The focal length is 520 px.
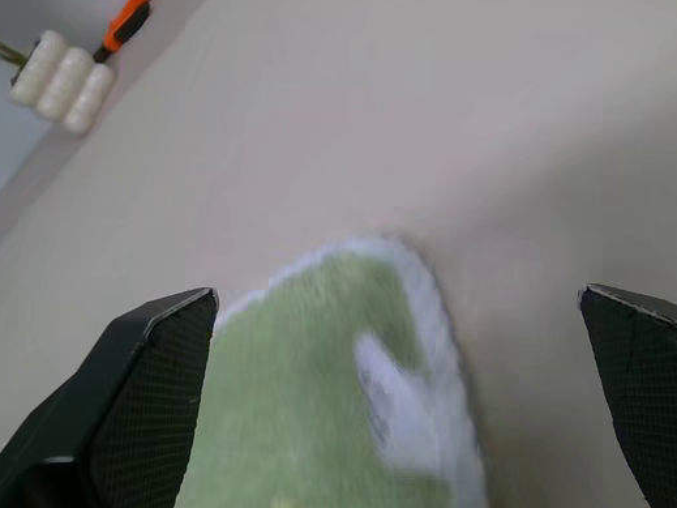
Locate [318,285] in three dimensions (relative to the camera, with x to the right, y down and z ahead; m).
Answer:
(-0.007, 0.011, 0.187)

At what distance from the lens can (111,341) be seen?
70 mm

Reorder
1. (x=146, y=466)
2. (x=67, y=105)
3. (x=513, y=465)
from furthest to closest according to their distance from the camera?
(x=67, y=105), (x=513, y=465), (x=146, y=466)

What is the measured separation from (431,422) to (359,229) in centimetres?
7.6

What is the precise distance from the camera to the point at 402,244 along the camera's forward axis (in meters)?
0.168

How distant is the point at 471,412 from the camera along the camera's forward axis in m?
0.128

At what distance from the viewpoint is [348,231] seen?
0.621 ft

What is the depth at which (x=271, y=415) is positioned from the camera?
6.94 inches

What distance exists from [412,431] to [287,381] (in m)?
0.054

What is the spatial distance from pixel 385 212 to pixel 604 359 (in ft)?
0.332

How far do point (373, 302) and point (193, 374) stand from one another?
0.282ft

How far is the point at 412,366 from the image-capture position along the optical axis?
0.145 metres

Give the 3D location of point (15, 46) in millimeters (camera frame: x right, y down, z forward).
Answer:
(-409, -263, 657)

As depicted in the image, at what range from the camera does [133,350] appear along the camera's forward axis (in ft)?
0.221

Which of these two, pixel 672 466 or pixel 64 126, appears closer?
pixel 672 466

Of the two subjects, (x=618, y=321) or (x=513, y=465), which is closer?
(x=618, y=321)

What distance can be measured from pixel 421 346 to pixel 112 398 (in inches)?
3.95

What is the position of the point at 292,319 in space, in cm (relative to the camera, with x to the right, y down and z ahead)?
(-1.6, 2.4, 18.8)

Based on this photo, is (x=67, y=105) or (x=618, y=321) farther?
(x=67, y=105)

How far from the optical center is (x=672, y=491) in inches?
2.75

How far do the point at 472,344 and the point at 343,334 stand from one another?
4.6cm

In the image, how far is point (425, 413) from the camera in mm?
137

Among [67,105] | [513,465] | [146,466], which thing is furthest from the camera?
[67,105]
